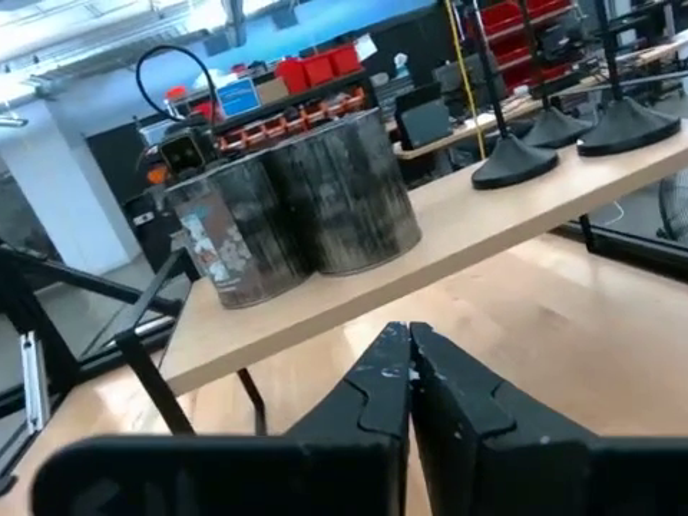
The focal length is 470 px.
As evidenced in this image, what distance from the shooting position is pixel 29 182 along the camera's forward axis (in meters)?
4.835

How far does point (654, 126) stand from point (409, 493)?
11.75 inches

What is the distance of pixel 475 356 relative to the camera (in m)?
0.421

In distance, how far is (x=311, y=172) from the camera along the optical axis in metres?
0.276

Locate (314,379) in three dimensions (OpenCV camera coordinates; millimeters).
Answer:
(-30, 127, 491)

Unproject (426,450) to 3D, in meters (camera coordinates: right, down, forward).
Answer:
(0.015, 0.036, 0.086)

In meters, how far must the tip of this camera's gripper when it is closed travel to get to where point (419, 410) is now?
0.024

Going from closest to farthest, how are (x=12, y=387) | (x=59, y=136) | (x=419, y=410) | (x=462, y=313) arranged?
1. (x=419, y=410)
2. (x=462, y=313)
3. (x=12, y=387)
4. (x=59, y=136)

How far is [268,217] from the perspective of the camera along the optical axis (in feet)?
0.988

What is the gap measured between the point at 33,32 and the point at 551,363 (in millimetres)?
5150

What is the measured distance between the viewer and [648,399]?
299 mm

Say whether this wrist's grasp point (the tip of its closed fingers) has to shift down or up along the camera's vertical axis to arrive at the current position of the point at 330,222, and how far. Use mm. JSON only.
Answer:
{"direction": "up", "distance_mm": 41}

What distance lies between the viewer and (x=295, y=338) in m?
0.259

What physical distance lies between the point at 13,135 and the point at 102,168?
0.931 metres

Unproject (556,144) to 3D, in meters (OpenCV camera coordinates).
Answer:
(0.183, -0.098, 0.394)

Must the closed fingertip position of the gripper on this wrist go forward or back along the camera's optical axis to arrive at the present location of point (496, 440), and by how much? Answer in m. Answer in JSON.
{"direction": "back", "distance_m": 0.052}

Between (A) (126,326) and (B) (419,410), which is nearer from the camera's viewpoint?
(B) (419,410)

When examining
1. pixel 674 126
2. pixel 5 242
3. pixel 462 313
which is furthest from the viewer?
pixel 5 242

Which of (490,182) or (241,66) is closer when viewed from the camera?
(490,182)

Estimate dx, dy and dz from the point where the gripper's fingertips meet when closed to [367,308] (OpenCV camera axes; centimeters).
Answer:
(-0.1, 0.9, 15.4)

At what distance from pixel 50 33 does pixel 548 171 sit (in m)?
5.050

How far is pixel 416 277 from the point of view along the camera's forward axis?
26.4 centimetres

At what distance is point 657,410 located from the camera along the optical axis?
0.947 feet

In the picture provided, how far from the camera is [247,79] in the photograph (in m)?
2.260

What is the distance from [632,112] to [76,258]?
222.95 inches

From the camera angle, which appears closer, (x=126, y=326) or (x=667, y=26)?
(x=126, y=326)

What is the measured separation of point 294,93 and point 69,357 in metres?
1.889
